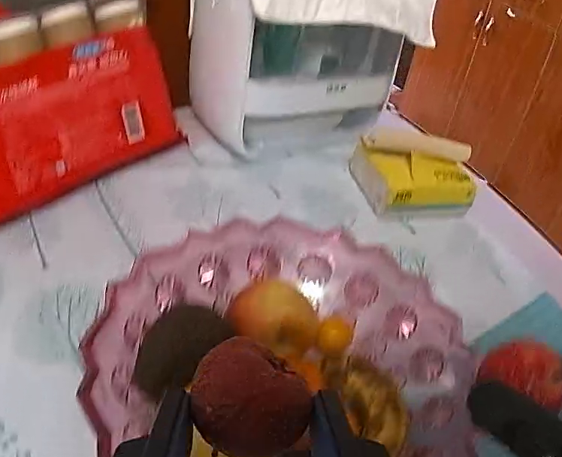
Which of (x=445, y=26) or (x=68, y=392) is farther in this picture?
(x=445, y=26)

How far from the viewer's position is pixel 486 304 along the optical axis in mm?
457

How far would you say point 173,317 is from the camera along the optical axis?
0.944 ft

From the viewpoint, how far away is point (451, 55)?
198.8 centimetres

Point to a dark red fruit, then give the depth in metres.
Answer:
(251, 405), 0.104 metres

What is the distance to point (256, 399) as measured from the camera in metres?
0.104

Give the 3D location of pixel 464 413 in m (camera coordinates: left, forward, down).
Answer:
(-0.129, 0.281, 0.122)

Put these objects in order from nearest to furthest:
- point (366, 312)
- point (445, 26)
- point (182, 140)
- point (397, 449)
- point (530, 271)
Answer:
1. point (397, 449)
2. point (366, 312)
3. point (530, 271)
4. point (182, 140)
5. point (445, 26)

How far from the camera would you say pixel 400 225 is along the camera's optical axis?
0.531m

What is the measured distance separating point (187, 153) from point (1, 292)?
11.49 inches

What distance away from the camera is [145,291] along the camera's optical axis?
1.067 feet

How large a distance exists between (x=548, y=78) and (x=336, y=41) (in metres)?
1.542

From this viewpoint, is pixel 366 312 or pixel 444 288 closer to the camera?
pixel 366 312

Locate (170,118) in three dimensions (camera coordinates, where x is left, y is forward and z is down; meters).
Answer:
(0.132, 0.547, -0.137)

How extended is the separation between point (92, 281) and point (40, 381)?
0.363 feet

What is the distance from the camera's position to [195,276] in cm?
35.9

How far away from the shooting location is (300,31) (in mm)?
490

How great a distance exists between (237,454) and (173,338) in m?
0.181
